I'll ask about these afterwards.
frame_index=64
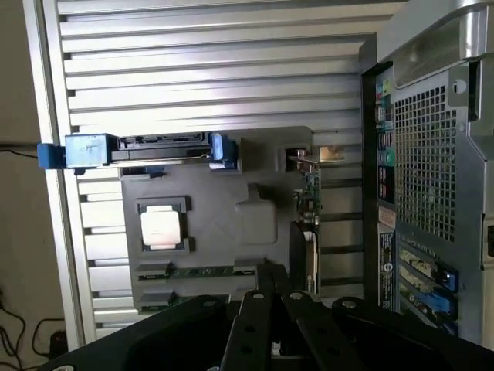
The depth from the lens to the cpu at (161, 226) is 33.4cm.
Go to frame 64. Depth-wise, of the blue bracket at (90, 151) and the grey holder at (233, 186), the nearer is the blue bracket.
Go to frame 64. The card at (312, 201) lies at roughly 27.6cm from the camera.
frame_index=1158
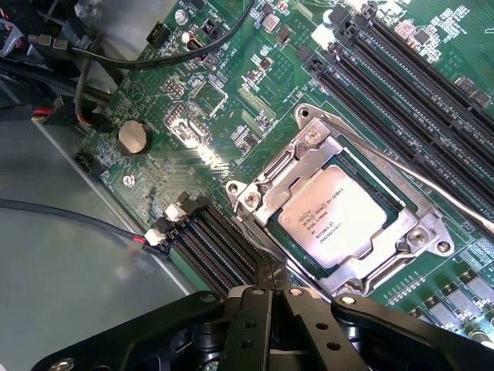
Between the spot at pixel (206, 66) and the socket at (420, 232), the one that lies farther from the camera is the spot at pixel (206, 66).
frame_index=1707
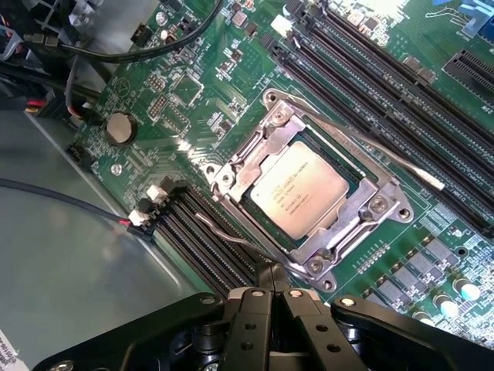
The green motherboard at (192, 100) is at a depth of 18.6cm.
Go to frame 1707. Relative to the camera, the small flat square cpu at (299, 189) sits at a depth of 16.2cm.
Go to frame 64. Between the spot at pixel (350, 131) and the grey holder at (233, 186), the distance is 14.7cm.
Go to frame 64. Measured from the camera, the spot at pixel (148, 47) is 33.5cm away.
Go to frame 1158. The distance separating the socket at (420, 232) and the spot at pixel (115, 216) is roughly 17.0cm.
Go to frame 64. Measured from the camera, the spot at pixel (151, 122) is 34.5cm away.
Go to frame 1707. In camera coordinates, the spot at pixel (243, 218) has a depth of 17.9cm.
